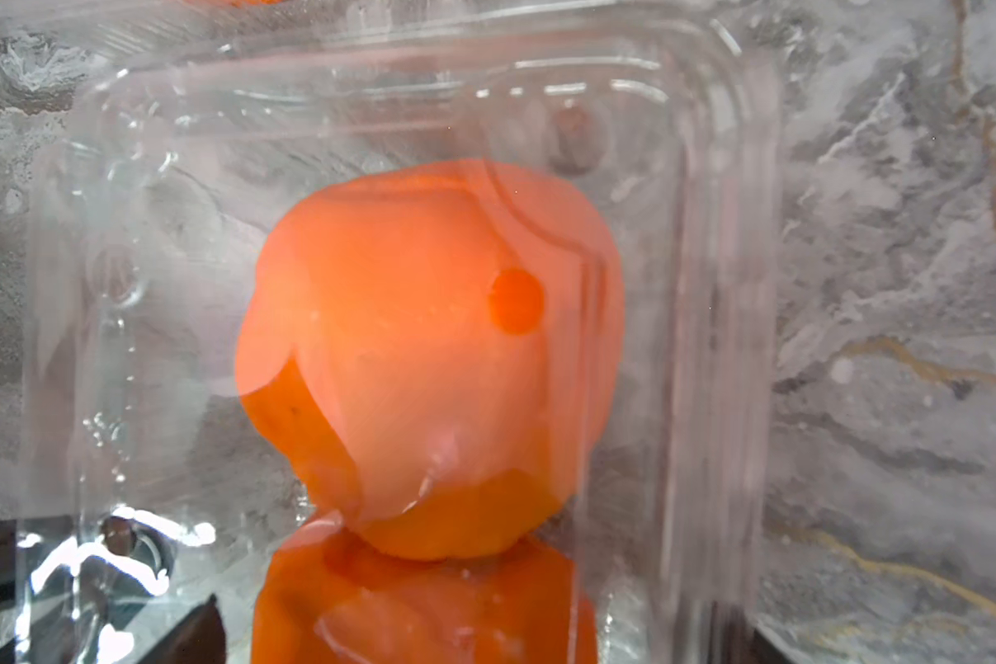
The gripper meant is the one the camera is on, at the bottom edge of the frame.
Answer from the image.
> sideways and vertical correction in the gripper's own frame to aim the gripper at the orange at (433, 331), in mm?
Left by 4 mm, up by 42 mm.
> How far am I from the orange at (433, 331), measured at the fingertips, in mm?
49 mm.
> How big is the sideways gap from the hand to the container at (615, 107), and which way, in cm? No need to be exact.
Right by 4 cm.
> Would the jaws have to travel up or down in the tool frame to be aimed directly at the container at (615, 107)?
Up.
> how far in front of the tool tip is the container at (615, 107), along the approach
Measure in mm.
91 mm.
